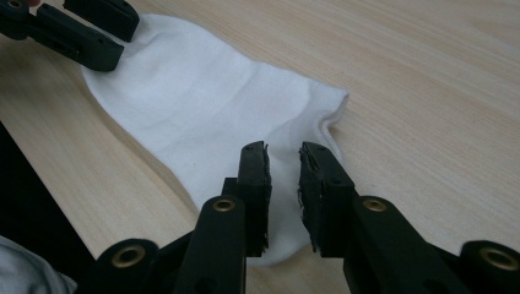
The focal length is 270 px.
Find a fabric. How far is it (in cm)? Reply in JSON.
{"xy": [201, 101], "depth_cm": 15.9}
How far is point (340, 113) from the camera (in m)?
0.122
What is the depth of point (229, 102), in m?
0.153
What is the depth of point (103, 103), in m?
0.161
